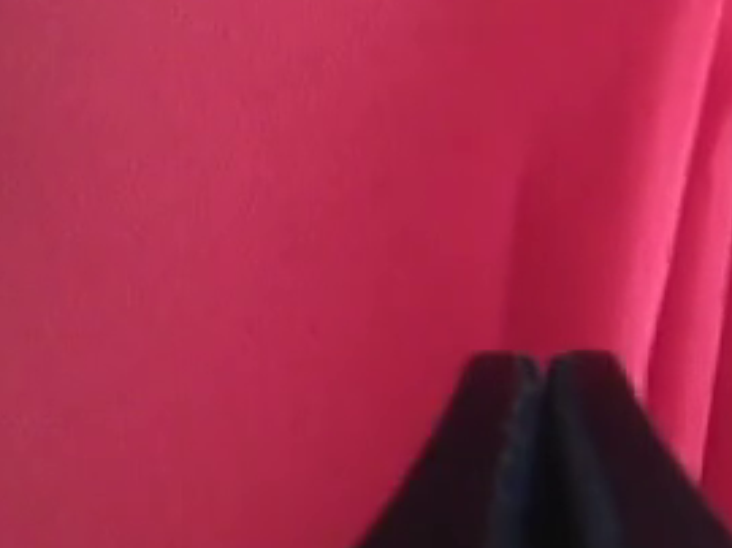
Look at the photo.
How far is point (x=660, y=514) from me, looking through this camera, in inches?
3.5 in
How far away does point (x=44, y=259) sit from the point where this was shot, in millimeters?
229 mm
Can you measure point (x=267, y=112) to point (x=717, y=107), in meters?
0.076 m
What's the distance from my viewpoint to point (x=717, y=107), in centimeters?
21.9 cm
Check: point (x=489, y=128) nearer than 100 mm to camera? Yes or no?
no
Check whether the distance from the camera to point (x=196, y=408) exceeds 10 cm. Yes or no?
yes
